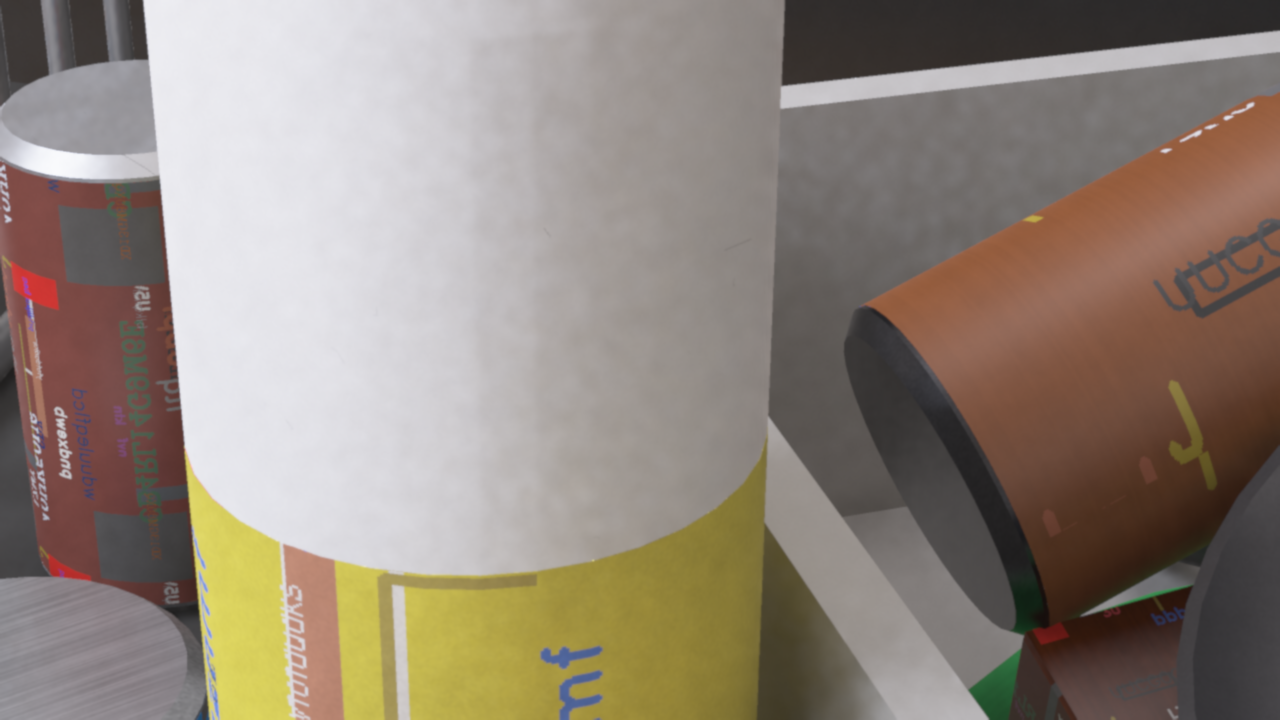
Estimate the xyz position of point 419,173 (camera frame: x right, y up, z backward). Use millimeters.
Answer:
(-27, 23, -299)

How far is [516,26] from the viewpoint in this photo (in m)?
0.29

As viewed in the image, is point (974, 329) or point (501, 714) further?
point (974, 329)

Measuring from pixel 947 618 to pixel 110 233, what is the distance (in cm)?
21.9

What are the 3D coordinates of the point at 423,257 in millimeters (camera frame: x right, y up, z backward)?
(-27, 13, -305)

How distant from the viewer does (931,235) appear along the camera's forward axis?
0.59 metres

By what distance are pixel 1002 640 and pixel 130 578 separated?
0.692 ft

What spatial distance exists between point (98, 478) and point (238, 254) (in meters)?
0.27

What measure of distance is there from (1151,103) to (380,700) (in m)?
0.33

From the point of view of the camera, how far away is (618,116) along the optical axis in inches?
11.86

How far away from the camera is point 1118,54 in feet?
1.97

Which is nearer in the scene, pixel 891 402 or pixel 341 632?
pixel 341 632

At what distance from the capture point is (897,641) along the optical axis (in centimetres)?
37.5

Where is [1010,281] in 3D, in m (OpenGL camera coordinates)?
(0.070, 0.015, -0.455)

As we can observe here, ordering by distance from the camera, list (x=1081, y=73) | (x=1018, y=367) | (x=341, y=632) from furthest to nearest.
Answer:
(x=1081, y=73)
(x=1018, y=367)
(x=341, y=632)

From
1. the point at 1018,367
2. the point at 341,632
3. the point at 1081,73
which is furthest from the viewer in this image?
the point at 1081,73

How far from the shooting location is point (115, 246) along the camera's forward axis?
0.54 m

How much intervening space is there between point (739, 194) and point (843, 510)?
31.2 cm

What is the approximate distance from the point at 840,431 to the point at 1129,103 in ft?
0.36

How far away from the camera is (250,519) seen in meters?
0.34

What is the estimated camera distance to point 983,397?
0.44m

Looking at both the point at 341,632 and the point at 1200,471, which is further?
the point at 1200,471

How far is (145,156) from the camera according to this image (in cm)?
53.4
